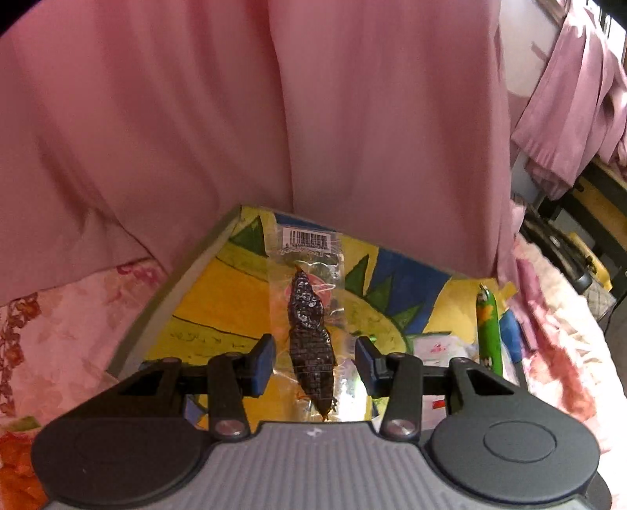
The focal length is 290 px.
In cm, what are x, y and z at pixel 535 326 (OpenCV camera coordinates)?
(29.2, 7.1, 30.0)

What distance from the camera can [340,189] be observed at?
354 millimetres

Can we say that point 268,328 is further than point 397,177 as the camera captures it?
No

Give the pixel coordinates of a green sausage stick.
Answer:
(488, 330)

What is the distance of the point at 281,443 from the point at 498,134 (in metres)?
0.32

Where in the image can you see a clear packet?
(308, 314)

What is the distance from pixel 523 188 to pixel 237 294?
0.71 m

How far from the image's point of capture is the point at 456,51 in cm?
20.4

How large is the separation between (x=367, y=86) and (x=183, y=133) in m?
0.20

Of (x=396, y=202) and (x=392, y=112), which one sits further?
(x=396, y=202)

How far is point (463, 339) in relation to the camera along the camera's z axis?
0.889 feet

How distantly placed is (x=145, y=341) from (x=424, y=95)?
369 millimetres

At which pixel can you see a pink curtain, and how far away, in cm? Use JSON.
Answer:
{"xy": [196, 118], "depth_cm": 25.3}

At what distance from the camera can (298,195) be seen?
34.6 centimetres

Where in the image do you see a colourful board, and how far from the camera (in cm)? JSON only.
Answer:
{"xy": [220, 298], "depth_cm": 26.5}

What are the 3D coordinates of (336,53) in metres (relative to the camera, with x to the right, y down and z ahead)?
(0.020, -0.206, 0.216)

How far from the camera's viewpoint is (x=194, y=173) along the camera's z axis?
0.961 feet

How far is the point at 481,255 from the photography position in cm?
34.1

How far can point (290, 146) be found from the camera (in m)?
0.28

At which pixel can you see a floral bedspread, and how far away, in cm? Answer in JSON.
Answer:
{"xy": [71, 314], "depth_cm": 19.1}

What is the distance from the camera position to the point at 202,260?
279mm

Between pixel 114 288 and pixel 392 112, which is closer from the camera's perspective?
pixel 114 288
